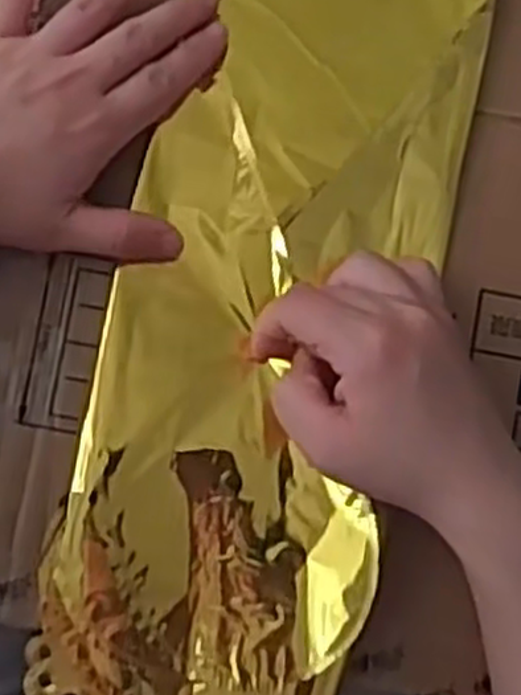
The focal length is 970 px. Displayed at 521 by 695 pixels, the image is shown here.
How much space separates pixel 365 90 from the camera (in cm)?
41.2

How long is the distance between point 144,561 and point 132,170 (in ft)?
0.528

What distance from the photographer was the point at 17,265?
1.305ft

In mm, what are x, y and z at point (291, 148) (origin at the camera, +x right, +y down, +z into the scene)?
(13, -84, 409)

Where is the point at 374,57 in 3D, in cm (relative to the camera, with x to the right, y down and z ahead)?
(4.9, -12.4, 41.4)

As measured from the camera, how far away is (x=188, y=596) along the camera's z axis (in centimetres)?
39.5

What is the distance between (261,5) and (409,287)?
13.8cm

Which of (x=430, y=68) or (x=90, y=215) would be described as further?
(x=430, y=68)

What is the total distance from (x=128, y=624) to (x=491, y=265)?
0.214 metres

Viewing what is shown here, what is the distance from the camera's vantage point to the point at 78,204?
14.81 inches

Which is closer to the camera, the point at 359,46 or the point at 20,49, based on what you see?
the point at 20,49

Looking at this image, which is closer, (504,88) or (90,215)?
(90,215)

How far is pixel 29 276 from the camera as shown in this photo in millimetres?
398

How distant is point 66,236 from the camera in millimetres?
373

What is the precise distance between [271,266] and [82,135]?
0.311 ft

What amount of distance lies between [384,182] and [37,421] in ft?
0.578

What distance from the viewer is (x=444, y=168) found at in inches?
16.36

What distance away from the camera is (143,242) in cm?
38.1

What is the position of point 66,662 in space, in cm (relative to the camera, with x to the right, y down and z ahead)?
(-7.9, 12.7, 39.2)

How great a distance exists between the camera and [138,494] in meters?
0.394

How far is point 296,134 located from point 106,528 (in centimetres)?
18.2
